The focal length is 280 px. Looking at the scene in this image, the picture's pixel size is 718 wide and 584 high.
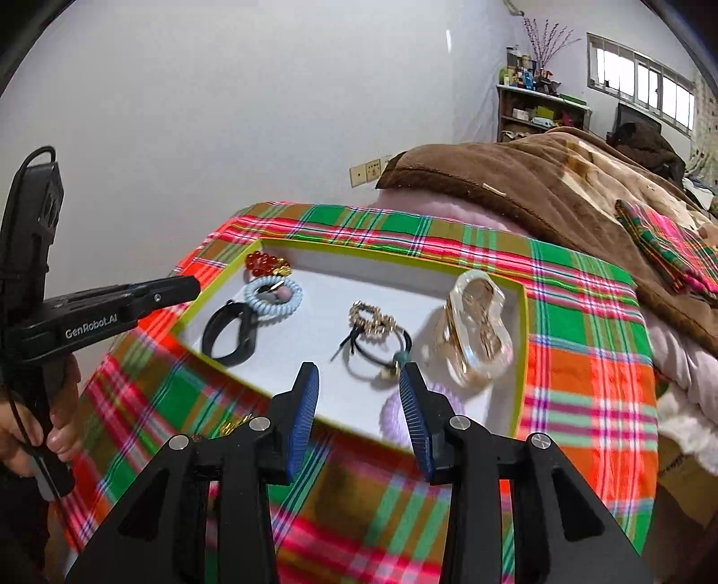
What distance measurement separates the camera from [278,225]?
1.220 ft

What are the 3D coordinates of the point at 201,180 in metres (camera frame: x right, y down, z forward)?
(-0.492, -0.380, 0.710)

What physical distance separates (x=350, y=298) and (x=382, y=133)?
44.07 inches

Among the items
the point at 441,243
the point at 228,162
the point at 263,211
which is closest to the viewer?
the point at 441,243

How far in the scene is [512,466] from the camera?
0.203ft

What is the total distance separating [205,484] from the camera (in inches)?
2.43

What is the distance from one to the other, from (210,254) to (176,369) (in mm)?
189

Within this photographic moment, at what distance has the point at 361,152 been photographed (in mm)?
1066

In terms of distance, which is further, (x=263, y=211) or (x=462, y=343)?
(x=263, y=211)

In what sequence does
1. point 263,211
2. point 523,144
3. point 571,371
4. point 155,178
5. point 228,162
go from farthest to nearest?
point 228,162
point 155,178
point 523,144
point 263,211
point 571,371

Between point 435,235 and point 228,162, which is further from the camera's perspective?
point 228,162

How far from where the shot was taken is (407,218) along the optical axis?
1.122ft

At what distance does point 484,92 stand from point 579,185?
1554 mm

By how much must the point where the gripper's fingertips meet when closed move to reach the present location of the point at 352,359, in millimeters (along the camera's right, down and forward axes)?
(-5, 8, 78)

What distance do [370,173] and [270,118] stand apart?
544mm

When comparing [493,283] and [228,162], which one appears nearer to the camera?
[493,283]

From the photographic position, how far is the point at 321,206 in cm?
38.6

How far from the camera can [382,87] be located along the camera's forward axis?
929 millimetres

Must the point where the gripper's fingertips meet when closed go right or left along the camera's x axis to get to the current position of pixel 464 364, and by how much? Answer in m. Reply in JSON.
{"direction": "right", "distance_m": 0.066}

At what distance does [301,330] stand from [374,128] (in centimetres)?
112.6

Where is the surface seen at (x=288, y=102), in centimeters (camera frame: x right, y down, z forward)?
(-23.6, -68.3, 74.8)

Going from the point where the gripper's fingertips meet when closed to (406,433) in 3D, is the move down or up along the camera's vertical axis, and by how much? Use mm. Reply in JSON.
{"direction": "down", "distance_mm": 47}

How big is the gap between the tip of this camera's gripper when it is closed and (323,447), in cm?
7.1

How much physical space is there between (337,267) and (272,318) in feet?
0.268

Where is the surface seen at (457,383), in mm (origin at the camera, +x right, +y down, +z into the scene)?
(71, 58, 180)

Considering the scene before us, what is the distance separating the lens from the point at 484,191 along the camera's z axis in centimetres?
35.4

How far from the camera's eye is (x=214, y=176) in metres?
0.732
